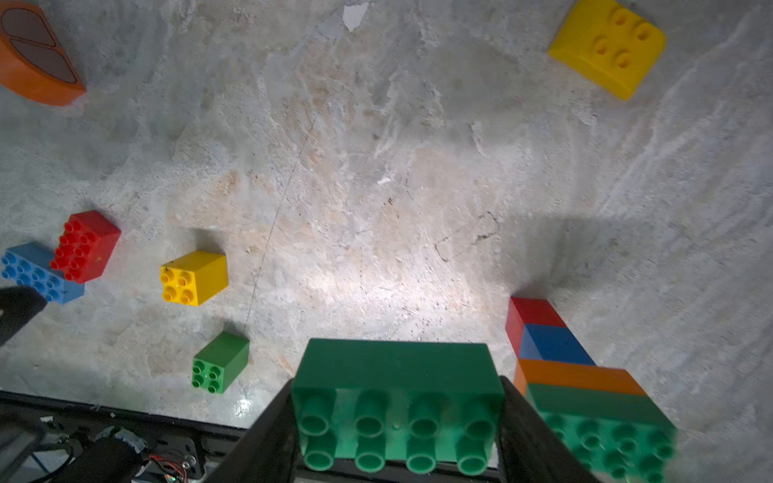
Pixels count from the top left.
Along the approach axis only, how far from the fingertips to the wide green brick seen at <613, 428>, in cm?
1.8 centimetres
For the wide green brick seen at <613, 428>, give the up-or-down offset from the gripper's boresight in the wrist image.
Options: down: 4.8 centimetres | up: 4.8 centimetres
down: 4.8 centimetres
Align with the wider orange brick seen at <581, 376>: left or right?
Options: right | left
right
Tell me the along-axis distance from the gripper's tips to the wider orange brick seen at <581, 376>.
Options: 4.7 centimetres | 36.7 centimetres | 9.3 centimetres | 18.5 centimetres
4.7 centimetres
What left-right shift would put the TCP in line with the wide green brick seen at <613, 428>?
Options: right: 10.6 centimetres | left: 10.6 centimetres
right: 10.6 centimetres
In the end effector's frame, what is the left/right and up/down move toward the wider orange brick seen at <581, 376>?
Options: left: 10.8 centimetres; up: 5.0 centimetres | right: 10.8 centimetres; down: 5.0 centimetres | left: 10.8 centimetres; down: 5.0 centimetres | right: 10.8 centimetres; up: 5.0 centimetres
right: 10.8 centimetres; down: 5.0 centimetres
